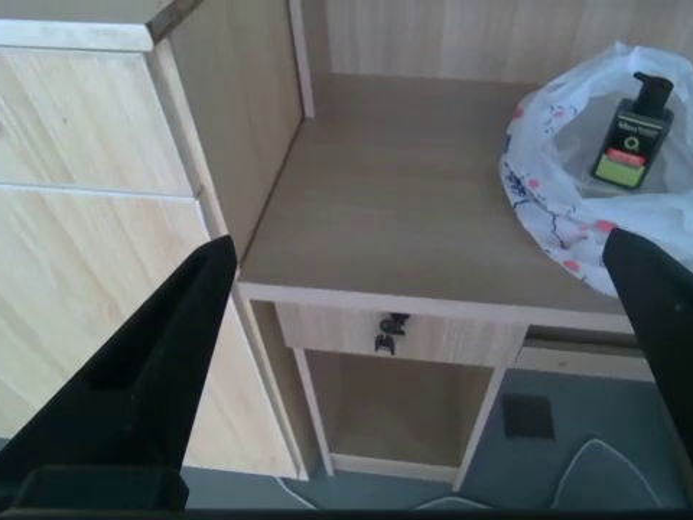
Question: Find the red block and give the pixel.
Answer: Can't see any red block

Question: What depth does the camera see the surface at (149, 49) at? Report lengths in cm. Number only.
Answer: 32.2

Question: At which pixel can you see the bag, and how far away, in cm?
Answer: (663, 174), 55.5 cm

Question: Distance from the pump bottle @ (630, 136) to the surface at (400, 447)? Report lengths in cm. Number only.
Answer: 66.9

